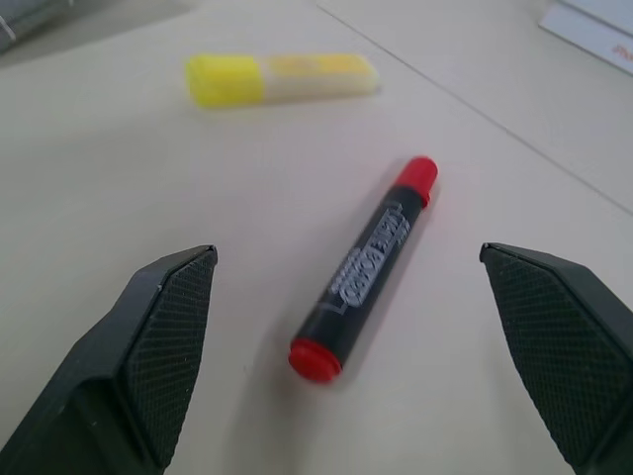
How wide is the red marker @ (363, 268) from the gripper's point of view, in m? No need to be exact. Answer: Roughly 0.02 m.
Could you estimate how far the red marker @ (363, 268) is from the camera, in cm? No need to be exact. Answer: I'd say 14 cm.
